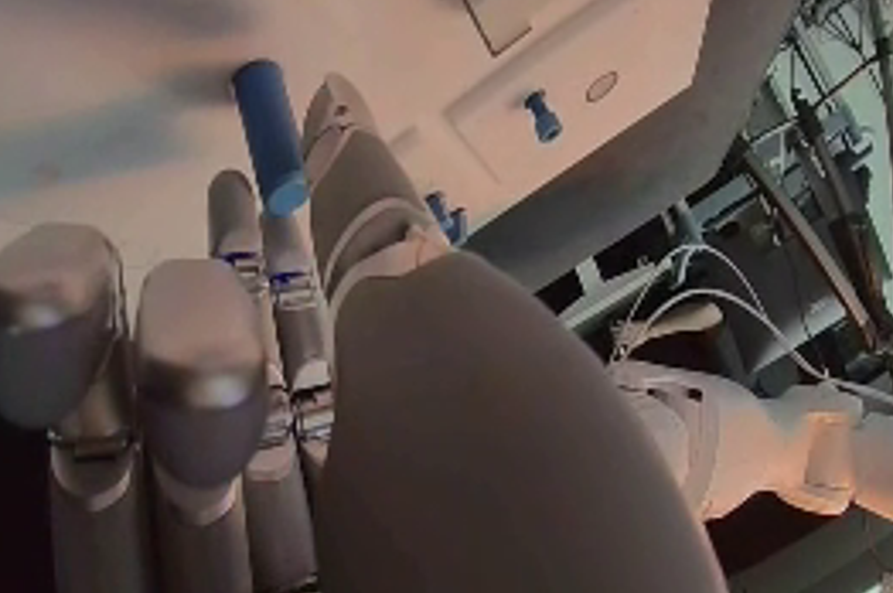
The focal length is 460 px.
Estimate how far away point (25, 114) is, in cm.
10.9
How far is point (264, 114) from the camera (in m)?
0.131
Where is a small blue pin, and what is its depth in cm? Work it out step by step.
Location: (264, 127)
Endpoints: (253, 64), (290, 212)
Size in the image = sqrt((290 - 253)**2 + (212 - 64)**2) = 153 px
True size ~ 4.5 cm
Distance from the camera = focal length * true size / size in the image = 460 * 4.5 / 153 = 13.5 cm
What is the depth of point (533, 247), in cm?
50.5
